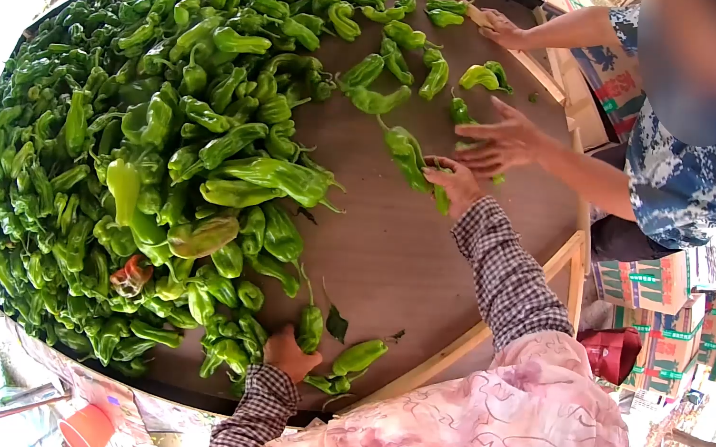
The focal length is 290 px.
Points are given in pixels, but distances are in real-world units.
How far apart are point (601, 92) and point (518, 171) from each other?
0.841 m

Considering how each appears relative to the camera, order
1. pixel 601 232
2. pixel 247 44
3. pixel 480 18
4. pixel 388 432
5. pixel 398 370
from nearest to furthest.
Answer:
pixel 388 432 → pixel 247 44 → pixel 398 370 → pixel 480 18 → pixel 601 232

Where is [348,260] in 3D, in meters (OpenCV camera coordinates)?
(-0.017, 0.065, 0.507)

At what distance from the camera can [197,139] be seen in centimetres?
38.8

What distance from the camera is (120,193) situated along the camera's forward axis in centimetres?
30.9

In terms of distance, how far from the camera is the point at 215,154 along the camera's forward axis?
370mm

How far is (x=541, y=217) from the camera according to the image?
1.808ft

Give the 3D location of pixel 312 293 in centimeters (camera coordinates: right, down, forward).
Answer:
(-7.7, 11.8, 48.6)

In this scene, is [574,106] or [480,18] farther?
[574,106]

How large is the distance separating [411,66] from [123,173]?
23.20 inches

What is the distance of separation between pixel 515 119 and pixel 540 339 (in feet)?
1.247

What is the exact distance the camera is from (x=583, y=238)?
0.540 metres

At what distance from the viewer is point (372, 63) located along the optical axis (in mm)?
493

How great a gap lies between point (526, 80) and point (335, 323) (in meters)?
0.732

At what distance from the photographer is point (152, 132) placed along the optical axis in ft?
1.122

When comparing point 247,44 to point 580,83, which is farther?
point 580,83

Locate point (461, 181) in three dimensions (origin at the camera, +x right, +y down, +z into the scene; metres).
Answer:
(0.160, -0.065, 0.432)

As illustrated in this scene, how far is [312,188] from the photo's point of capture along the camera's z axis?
1.317 ft

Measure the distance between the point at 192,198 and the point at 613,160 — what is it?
1181 mm

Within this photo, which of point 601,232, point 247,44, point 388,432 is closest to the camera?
point 388,432

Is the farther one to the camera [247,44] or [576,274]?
[576,274]

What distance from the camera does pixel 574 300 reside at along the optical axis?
529 millimetres

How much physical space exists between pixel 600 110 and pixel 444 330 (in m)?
1.083
